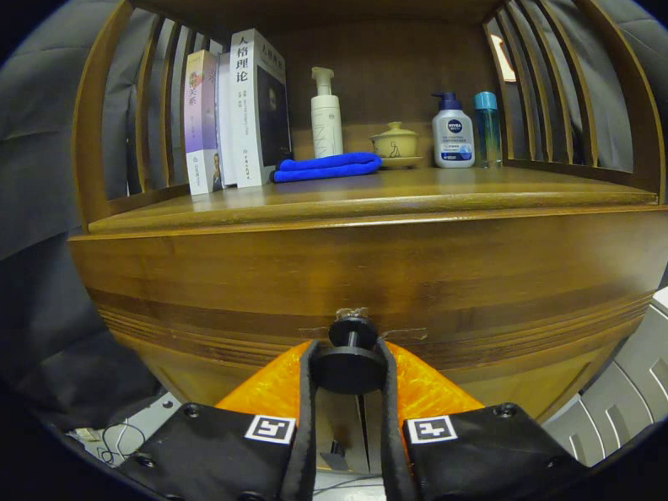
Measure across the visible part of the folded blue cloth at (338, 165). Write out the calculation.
Real size ≈ 13.4 cm
Edge pixels: (273, 172), (381, 161)
Size in pixels = √((381 − 273)² + (172 − 161)²) = 109 px
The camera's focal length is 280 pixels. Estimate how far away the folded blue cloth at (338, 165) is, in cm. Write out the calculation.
Distance from the camera = focal length × real size ÷ size in pixels = 280 × 13.4 ÷ 109 = 34.4 cm
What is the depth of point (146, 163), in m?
0.261
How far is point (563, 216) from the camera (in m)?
0.129
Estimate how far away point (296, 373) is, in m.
0.105
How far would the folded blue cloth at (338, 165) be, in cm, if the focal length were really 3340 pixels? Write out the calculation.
Distance from the camera = focal length × real size ÷ size in pixels = 3340 × 13.4 ÷ 109 = 410.6 cm
